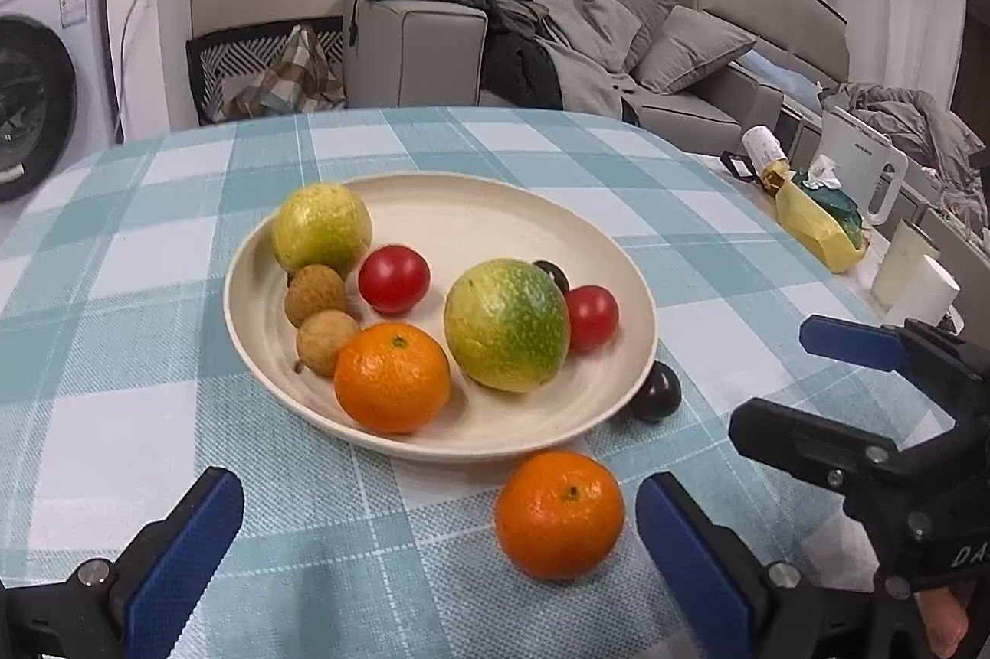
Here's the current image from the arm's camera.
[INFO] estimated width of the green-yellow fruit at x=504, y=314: 4.6 centimetres
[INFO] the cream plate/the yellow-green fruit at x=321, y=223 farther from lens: the cream plate
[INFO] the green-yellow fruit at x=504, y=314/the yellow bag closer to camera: the green-yellow fruit
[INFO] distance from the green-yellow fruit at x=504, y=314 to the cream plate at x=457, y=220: 13.2 centimetres
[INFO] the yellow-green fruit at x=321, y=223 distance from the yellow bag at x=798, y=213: 66.0 centimetres
